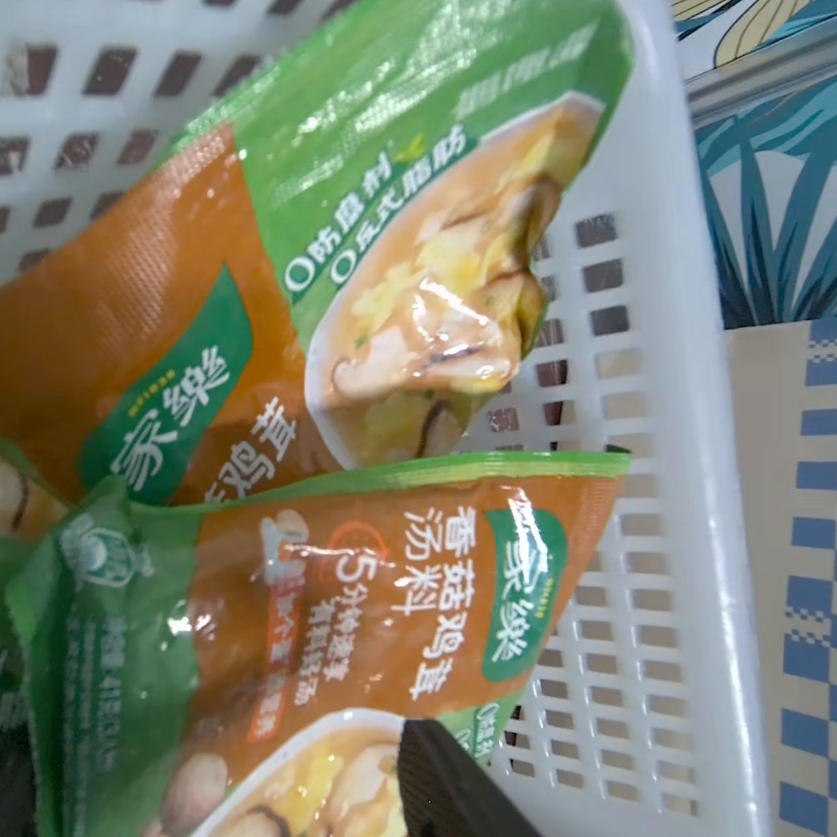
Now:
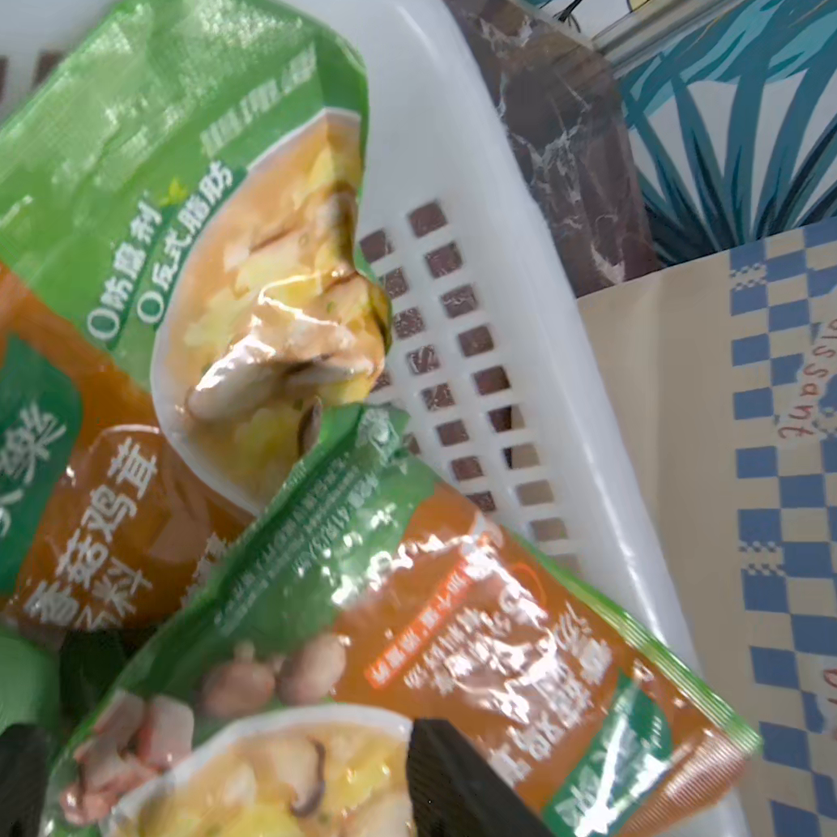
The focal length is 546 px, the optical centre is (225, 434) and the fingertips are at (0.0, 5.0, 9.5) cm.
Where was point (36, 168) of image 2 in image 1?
[313, 95]
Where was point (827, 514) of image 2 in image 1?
out of view
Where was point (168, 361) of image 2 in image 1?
[332, 327]
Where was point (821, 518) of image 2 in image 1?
out of view
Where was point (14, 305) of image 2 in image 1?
[239, 238]
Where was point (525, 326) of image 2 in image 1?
[673, 355]
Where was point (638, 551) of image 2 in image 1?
[736, 598]
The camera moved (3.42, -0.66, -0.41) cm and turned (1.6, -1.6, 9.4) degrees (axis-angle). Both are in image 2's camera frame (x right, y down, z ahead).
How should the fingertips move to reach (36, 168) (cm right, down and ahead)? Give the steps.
Same point in image 1: (313, 95)
Lens distortion: small
Without the rotation = (313, 95) rotated by (-1.6, 1.6, -9.4) degrees = (272, 104)
Shift in x = 272 - 36 = 236 px
Pixels from centre = 272 - 225 = 47 px
Depth = (focal length * move right - pixels from centre * move ahead) / shift = (546 * 3.42 - 47 * (-0.41)) / 236 = (1867.32 - (-19.27)) / 236 = 1886.59 / 236 = 8.0 cm
Right of the camera: about -2.8 cm
Down from the camera: about -3.7 cm
From the fingertips = (right, down, depth) - fingertips = (-2.8, -3.7, 8.0) - (0.0, 5.0, 9.5) = (-2.8, -8.7, -1.5) cm
Between the fingers? no
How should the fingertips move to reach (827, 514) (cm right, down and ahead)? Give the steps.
Same point in image 1: out of view, so can't triangulate
Depth: about 18.7 cm
Right of the camera: about 20.7 cm
Down from the camera: about 2.6 cm
From the fingertips = (right, down, depth) - fingertips = (20.7, 2.6, 18.7) - (0.0, 5.0, 9.5) = (20.7, -2.4, 9.2) cm
Between the fingers? no
